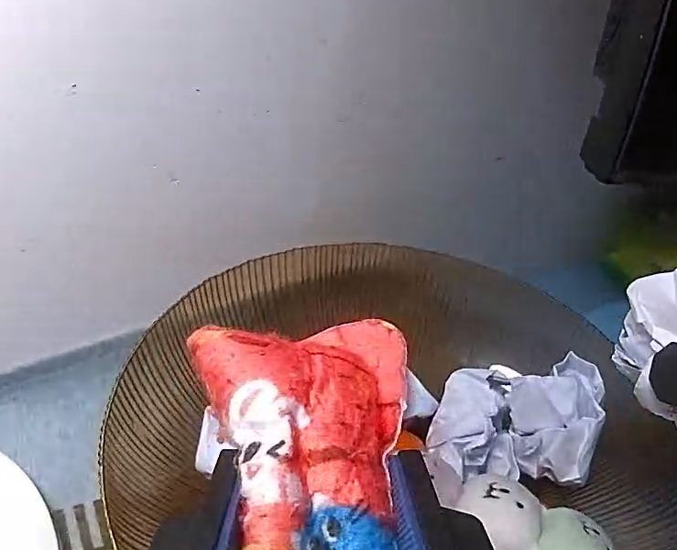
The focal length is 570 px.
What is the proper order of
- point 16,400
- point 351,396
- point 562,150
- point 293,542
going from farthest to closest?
point 562,150
point 16,400
point 351,396
point 293,542

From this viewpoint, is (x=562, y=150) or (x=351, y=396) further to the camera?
(x=562, y=150)

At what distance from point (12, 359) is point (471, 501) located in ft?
0.789

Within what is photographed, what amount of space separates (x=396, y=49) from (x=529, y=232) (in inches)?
8.34

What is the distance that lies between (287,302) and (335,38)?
142 mm

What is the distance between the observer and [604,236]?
1.630ft

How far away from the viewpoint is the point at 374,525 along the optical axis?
106 millimetres

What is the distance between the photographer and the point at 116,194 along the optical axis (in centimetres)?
25.0

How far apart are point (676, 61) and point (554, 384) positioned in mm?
169

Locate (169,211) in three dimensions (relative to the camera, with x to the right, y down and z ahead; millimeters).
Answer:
(-83, -32, 270)

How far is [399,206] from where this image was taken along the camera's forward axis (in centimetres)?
34.6

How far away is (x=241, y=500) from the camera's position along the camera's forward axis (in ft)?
0.336

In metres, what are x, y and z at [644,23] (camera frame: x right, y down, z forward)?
(0.139, -0.117, 0.211)

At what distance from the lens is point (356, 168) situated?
0.313 metres

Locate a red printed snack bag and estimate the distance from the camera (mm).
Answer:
(312, 469), 112 mm

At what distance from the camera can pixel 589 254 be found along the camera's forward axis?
19.79 inches

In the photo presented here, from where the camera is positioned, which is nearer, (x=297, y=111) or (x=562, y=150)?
(x=297, y=111)

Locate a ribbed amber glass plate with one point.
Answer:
(231, 297)

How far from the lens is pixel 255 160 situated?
0.913 feet
